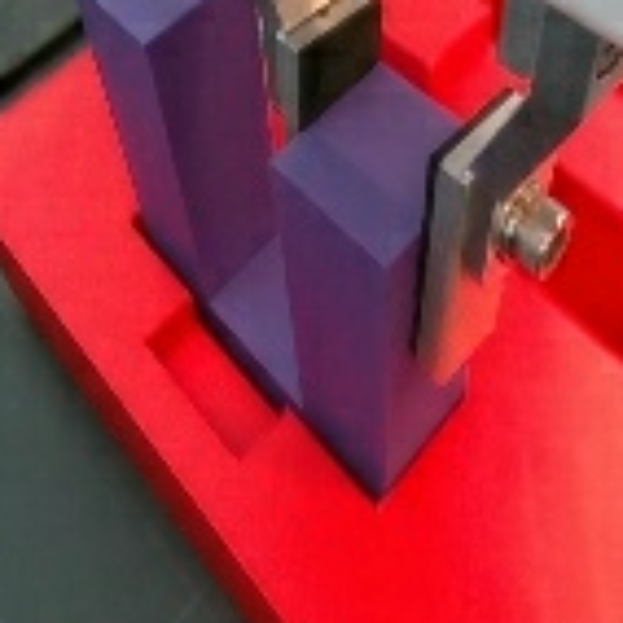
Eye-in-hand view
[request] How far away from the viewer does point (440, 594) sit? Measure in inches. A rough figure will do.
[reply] Approx. 6 in.
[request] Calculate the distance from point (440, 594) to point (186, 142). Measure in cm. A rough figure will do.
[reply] Approx. 10 cm.
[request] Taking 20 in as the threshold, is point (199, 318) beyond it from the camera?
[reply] No.
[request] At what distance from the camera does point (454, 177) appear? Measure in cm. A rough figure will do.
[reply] Approx. 11 cm.
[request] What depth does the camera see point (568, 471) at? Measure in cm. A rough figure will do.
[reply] Approx. 16 cm.
